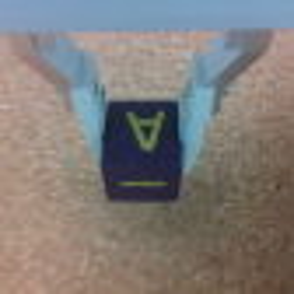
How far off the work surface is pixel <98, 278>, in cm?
0.0

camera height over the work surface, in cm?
20.7

